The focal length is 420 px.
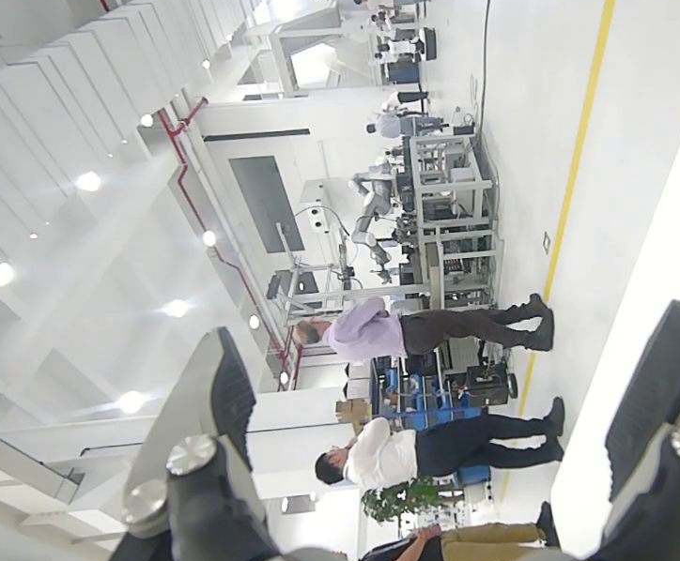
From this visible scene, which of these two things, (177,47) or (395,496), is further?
(395,496)

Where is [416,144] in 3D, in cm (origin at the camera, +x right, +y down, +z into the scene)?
(84.1, -141.7, 435.7)

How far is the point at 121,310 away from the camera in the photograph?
473.8cm

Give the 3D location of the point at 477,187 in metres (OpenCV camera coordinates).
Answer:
(1.345, -0.893, 3.867)

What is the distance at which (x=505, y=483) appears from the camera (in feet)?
14.406

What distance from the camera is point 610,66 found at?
64.10 inches

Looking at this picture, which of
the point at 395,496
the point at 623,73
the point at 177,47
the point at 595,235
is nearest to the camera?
the point at 623,73

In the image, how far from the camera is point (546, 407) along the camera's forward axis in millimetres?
2849

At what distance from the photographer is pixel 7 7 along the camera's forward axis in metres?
3.824

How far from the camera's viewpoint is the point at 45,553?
4422 millimetres

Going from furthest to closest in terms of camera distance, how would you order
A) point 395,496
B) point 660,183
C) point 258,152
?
point 258,152, point 395,496, point 660,183

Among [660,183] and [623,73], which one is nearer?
[660,183]

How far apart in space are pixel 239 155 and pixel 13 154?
3592 millimetres

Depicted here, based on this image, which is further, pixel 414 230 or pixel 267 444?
pixel 267 444

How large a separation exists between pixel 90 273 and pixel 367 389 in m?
3.477

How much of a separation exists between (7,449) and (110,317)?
137.1 cm

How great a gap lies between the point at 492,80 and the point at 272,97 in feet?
11.421

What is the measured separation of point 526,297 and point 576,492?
2830mm

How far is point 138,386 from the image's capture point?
16.295 feet

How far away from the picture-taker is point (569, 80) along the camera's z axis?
205.4 cm

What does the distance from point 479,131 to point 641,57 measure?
3.244 meters

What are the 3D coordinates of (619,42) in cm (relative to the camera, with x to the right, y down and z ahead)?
(115.0, -98.5, 154.7)

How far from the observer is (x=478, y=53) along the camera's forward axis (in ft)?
13.453
